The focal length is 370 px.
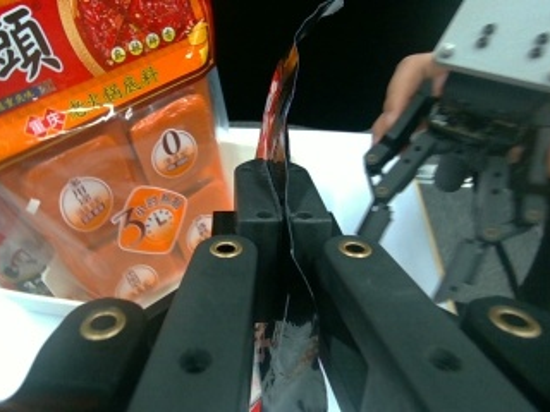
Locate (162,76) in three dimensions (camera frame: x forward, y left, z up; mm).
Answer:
(228, 71, 82)

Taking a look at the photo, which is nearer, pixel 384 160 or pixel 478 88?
pixel 478 88

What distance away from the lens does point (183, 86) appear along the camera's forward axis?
0.239m

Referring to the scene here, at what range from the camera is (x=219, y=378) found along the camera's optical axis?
0.156 feet

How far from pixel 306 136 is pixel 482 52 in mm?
276

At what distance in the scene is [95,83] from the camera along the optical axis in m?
0.205

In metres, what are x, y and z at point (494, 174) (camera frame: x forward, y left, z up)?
(0.213, -0.119, 0.017)

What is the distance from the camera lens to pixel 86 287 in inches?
9.94

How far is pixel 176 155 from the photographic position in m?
0.256

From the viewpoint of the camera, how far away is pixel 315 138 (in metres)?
0.450

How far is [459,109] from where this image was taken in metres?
0.221

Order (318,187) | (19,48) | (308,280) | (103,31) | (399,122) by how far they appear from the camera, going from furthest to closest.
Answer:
(318,187)
(399,122)
(103,31)
(19,48)
(308,280)

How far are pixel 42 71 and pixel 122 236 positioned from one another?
11.5 cm

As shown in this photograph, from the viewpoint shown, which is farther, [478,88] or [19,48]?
[478,88]

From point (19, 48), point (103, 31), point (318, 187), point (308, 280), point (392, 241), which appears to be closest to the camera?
point (308, 280)

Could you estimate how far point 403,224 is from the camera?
14.75 inches

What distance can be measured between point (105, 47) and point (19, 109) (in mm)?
58

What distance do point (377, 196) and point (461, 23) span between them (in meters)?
0.096

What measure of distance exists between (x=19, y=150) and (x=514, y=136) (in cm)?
26.8

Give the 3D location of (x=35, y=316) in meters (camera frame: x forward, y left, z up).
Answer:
(0.290, 0.199, -0.092)

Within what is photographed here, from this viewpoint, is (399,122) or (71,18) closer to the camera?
(71,18)

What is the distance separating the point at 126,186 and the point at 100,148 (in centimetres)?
3.2

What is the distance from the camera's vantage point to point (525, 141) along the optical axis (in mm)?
214
